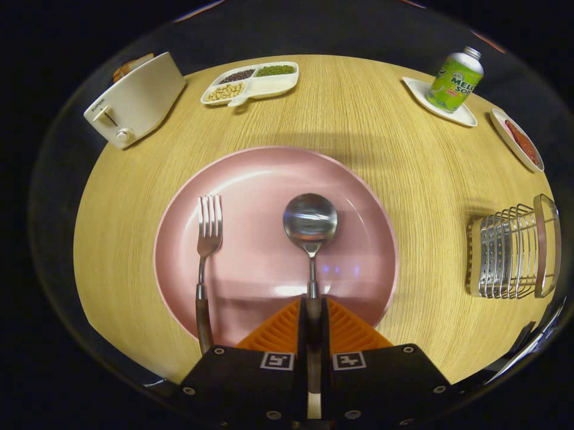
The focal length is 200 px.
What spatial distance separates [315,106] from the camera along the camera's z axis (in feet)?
0.74

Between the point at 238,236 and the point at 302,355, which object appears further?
the point at 238,236

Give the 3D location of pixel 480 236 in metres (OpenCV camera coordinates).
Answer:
(0.189, 0.023, 0.121)

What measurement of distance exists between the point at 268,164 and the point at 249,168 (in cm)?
1.9

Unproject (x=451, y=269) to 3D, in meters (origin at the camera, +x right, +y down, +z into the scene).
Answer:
(0.169, 0.064, 0.144)

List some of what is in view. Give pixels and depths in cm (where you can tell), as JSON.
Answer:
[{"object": "fork", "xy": [207, 233], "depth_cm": 17.5}, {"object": "green soda can", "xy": [455, 80]}, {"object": "white toaster", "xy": [134, 101]}, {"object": "pink plate", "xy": [262, 180], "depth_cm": 18.5}, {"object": "spoon", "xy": [310, 221], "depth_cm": 15.0}, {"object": "wire cutlery holder", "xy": [513, 251]}]

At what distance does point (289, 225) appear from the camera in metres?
0.15

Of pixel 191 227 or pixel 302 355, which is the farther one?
pixel 191 227

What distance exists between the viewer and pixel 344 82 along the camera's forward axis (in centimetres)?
24.5

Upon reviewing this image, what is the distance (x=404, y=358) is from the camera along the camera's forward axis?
4.7 centimetres

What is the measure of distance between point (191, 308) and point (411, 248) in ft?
0.72

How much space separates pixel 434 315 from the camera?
0.13 m

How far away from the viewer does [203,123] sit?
9.40 inches

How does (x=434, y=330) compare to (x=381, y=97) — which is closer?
(x=434, y=330)

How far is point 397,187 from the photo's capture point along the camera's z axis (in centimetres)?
18.0

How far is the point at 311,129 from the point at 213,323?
0.854 feet

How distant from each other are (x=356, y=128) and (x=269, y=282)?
0.722 feet

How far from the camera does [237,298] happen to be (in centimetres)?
15.6
